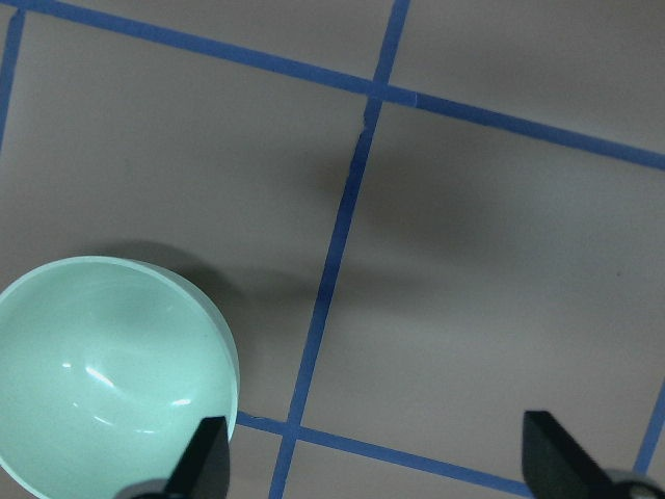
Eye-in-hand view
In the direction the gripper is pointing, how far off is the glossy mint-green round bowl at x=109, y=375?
15.4 centimetres.
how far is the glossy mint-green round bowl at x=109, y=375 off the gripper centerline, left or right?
16.3 centimetres left.
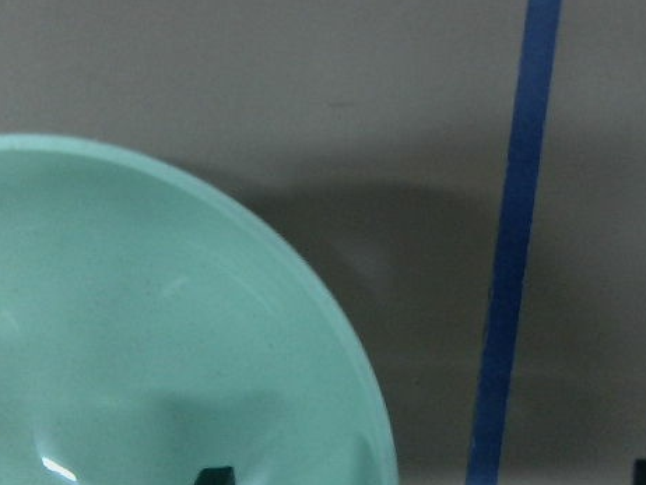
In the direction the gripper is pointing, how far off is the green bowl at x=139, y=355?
3.5 centimetres.
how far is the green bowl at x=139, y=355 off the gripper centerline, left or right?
8.4 centimetres left.
